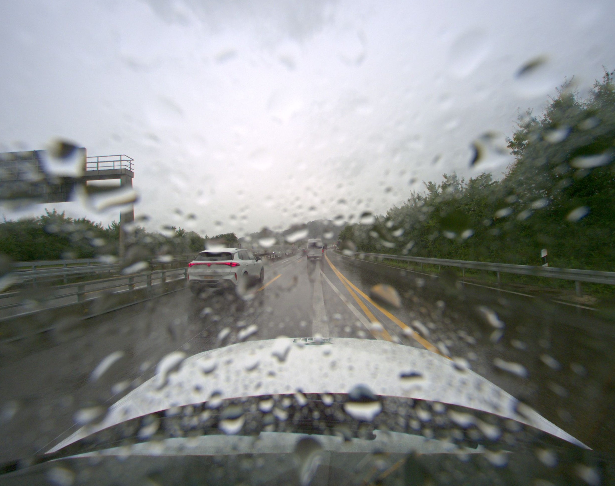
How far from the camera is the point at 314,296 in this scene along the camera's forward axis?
24.4 feet

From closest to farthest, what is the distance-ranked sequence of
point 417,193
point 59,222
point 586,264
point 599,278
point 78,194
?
point 599,278, point 586,264, point 78,194, point 417,193, point 59,222

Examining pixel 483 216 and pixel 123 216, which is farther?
pixel 123 216

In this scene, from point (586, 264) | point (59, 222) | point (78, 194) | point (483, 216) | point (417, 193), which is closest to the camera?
point (586, 264)

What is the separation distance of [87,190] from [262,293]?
2089cm

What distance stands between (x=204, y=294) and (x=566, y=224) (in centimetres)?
1430

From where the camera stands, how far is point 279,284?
10.2 metres

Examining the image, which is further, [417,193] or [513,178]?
[417,193]

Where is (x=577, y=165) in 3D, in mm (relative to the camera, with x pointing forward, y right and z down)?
(9317, 10501, -2975)

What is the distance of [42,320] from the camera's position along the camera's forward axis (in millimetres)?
4733

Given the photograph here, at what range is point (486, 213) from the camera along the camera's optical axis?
14.3m

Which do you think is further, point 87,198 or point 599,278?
point 87,198

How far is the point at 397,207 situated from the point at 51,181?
3205 cm

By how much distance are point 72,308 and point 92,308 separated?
0.43 metres

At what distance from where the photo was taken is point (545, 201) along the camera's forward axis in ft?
40.6

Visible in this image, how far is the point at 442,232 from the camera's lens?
1911 cm

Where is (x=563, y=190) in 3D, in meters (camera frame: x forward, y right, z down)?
(9.90, 10.59, -2.14)

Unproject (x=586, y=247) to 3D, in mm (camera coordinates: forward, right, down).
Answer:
(9187, 10734, 184)

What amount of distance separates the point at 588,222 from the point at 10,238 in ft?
176

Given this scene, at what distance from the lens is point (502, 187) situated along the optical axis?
13.0 metres

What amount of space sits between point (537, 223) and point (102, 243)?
185 feet

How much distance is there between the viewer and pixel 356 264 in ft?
121

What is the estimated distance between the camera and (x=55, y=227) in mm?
36699
